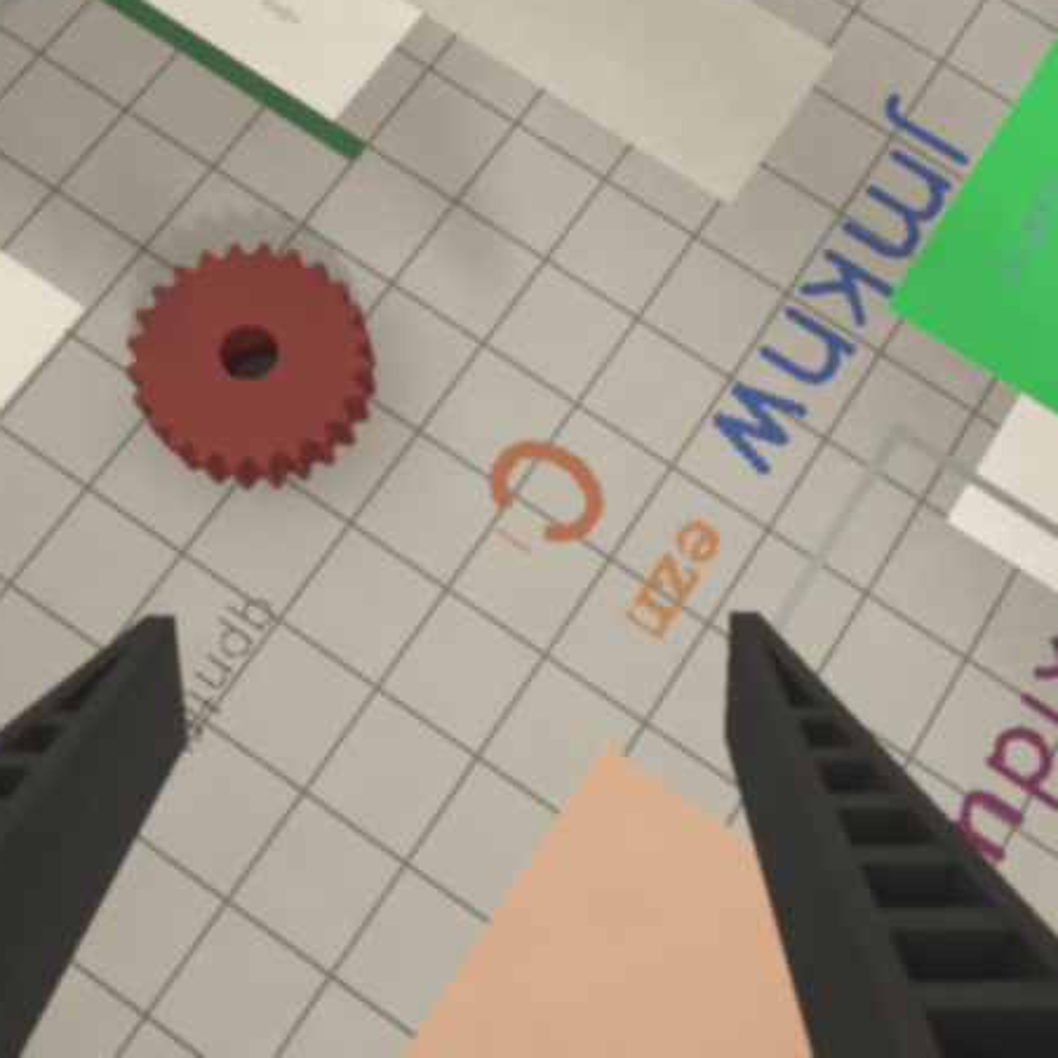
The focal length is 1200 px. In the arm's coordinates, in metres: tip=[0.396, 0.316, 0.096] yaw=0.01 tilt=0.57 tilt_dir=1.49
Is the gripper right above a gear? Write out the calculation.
Gear: pixel (243, 327)
Going straight down, the gripper lands at: (462, 732)
Error right in the picture ≈ -0.043 m
Error up in the picture ≈ 0.076 m
Picture right, in the arm's axes = (cos(yaw), sin(yaw)) = (cos(0.01), sin(0.01)) = (1.000, 0.010)
Picture up, in the arm's axes = (-sin(yaw), cos(yaw)) = (-0.010, 1.000)
Move = error right * picture right + error up * picture up = -0.043 * (1.000, 0.010) + 0.076 * (-0.010, 1.000) = (-0.044, 0.076) m
New position = tip + move = (0.396, 0.316) + (-0.044, 0.076) = (0.352, 0.392) m
Length of the move = sqrt((-0.044)^2 + 0.076^2) = 0.088 m
Lined up (within 0.02 m)? 0.088 >= 0.02, so no
